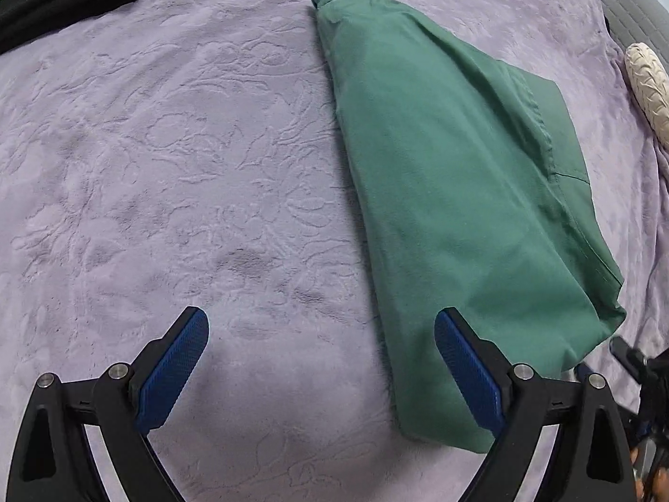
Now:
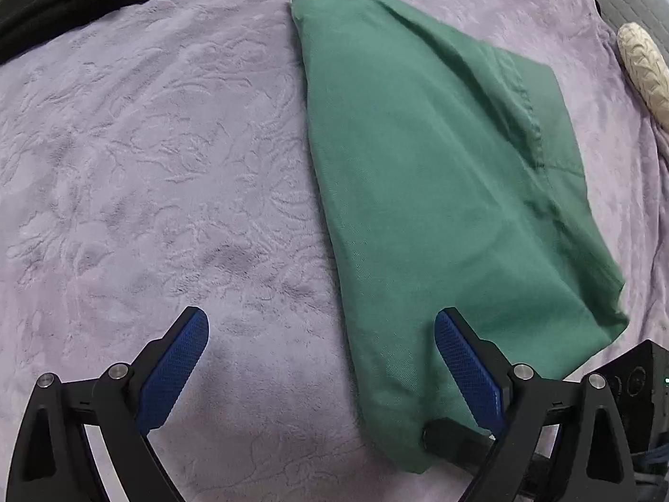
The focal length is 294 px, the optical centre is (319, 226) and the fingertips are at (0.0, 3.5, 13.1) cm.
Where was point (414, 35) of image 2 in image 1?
[439, 50]
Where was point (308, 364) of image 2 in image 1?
[317, 369]
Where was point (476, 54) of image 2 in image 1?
[494, 71]
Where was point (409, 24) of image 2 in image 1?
[435, 38]
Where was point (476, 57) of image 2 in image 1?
[494, 75]
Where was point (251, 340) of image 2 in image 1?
[261, 343]
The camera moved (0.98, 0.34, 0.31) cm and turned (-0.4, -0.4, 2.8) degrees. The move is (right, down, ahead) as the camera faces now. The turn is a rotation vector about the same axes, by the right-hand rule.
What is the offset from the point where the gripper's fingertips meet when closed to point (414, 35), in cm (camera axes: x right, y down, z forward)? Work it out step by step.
Match in image 1: (439, 50)
Lens distortion: too large to triangulate
Estimated depth ≈ 18.1 cm
Right of the camera ≈ 7.2 cm
Down from the camera ≈ -14.5 cm
From the fingertips = (right, down, depth) - fingertips = (7.2, -14.5, 18.1) - (0.0, 3.5, 13.1) = (7.2, -18.0, 5.0) cm
Is that point where the fingertips would close? no
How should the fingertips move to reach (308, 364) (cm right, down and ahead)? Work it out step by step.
Match in image 1: (317, 369)
Lens distortion: small
With the camera's turn undone = (317, 369) rotated by (0.4, 0.4, -2.8) degrees = (326, 366)
Disparity in x = 326 - 308 = 18 px
Pixels from centre = 326 - 319 = 7 px
Depth = (focal length × move right - pixels from centre × move ahead) / disparity = (294 × 0.98 - 7 × 0.31) / 18 = (288.12 - 2.17) / 18 = 285.95 / 18 = 15.9 cm
Right of the camera ≈ -0.6 cm
Down from the camera ≈ 8.1 cm
From the fingertips = (right, down, depth) - fingertips = (-0.6, 8.1, 15.9) - (0.0, 3.5, 13.1) = (-0.6, 4.6, 2.8) cm
Is that point where the fingertips would close? no
